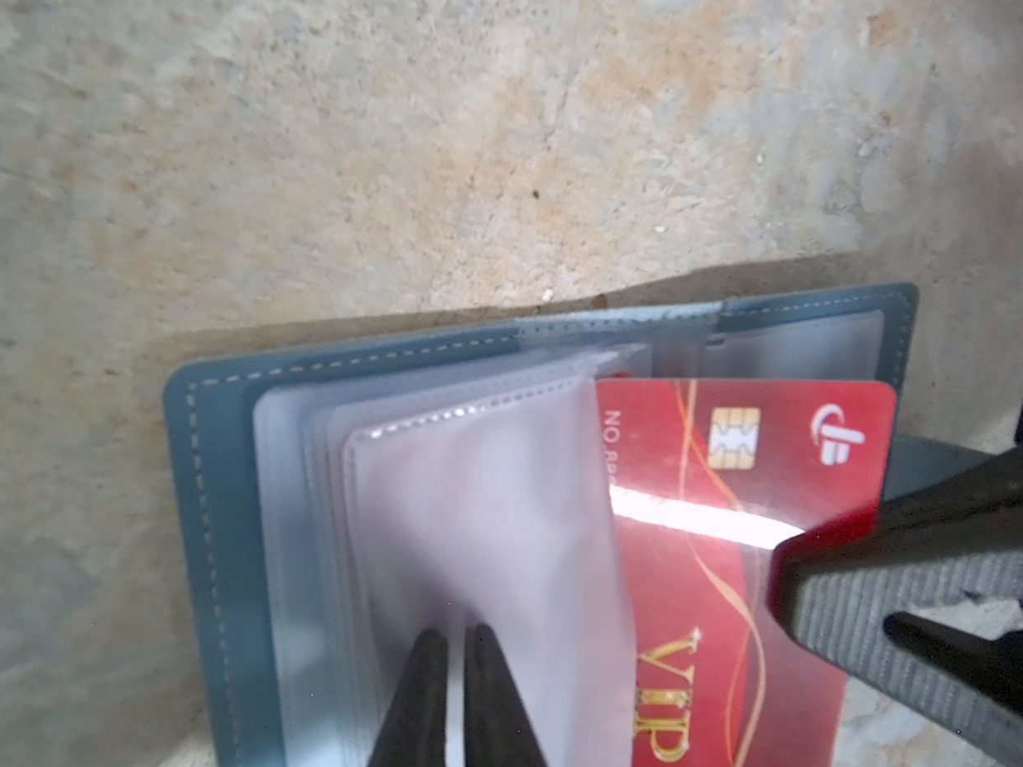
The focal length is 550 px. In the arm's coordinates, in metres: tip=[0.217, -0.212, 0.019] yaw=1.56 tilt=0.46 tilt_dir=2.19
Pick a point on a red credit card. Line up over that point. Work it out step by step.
Red credit card: at (738, 463)
Spot straight below the gripper: (417, 603)
Gap right in the picture ≈ 0.055 m
Gap up in the picture ≈ 0.028 m
Picture right, in the arm's axes = (cos(yaw), sin(yaw)) = (cos(1.56), sin(1.56)) = (0.011, 1.000)
Picture up, in the arm's axes = (-sin(yaw), cos(yaw)) = (-1.000, 0.011)
Move = gap right × picture right + gap up × picture up = 0.055 × (0.011, 1.000) + 0.028 × (-1.000, 0.011) = (-0.027, 0.055) m
Goal = tip + move = (0.217, -0.212) + (-0.027, 0.055) = (0.190, -0.157) m
Distance to move = √((-0.027)² + 0.055²) = 0.061 m
Lined up to begin with (within 0.02 m)? 0.061 ≥ 0.02, so no
